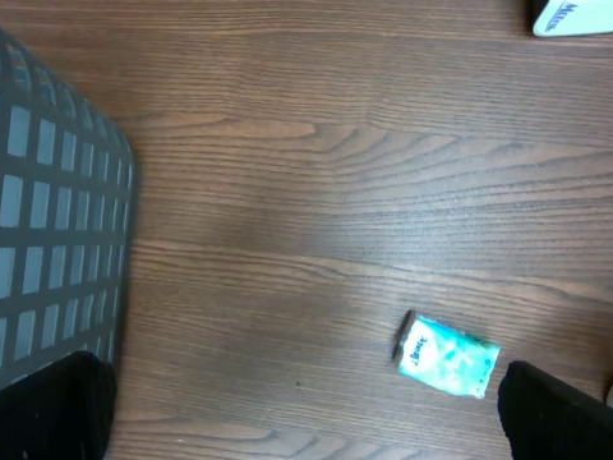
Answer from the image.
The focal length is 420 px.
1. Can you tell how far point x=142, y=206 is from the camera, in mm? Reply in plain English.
The camera is separated from point x=142, y=206 by 397 mm.
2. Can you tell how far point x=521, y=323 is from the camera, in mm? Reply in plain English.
The camera is separated from point x=521, y=323 by 367 mm.
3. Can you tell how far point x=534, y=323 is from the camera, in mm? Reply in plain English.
The camera is separated from point x=534, y=323 by 366 mm.
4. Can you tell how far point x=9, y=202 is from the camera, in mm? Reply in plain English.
The camera is separated from point x=9, y=202 by 208 mm.
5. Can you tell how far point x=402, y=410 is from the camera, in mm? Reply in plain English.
The camera is separated from point x=402, y=410 by 372 mm.
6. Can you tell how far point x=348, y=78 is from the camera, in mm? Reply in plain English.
The camera is separated from point x=348, y=78 by 387 mm.
